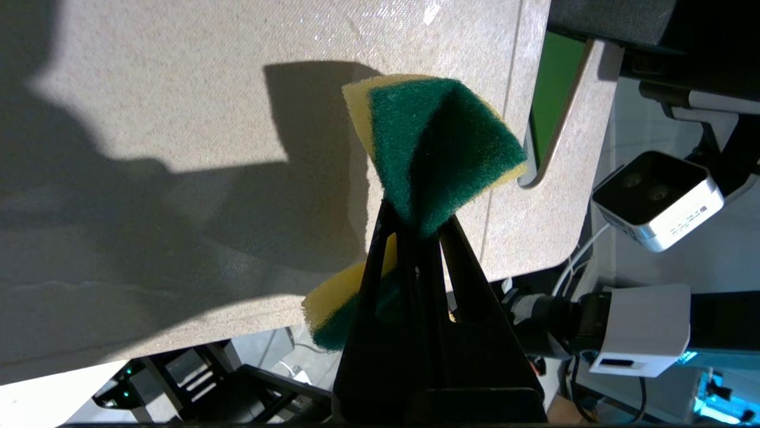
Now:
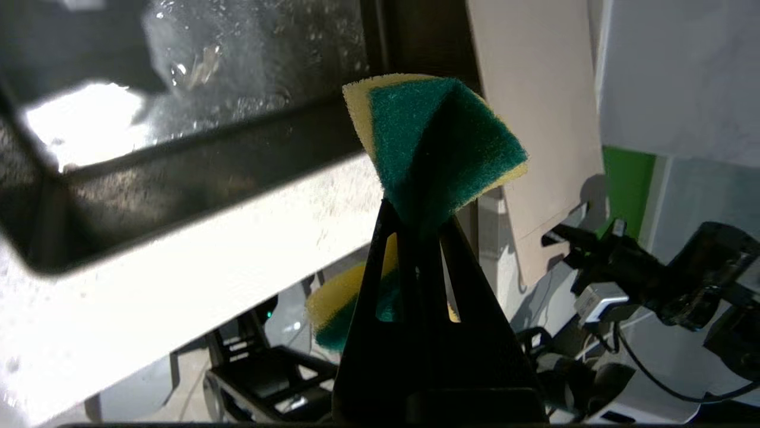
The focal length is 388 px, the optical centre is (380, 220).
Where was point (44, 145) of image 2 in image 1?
out of view
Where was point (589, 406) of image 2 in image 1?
[582, 355]
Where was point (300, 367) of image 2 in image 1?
[269, 390]
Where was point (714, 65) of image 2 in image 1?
out of view
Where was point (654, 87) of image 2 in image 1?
out of view
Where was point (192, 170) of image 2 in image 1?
out of view
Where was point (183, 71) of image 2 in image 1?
out of view
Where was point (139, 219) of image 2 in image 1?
out of view
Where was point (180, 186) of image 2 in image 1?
out of view
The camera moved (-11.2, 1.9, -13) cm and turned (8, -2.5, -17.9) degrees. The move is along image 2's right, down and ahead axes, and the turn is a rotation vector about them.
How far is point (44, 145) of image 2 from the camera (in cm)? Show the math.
In image 1: out of view, so can't triangulate
Estimated depth: about 39.0 cm
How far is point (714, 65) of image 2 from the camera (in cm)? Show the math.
In image 1: out of view, so can't triangulate
Estimated depth: about 46.3 cm
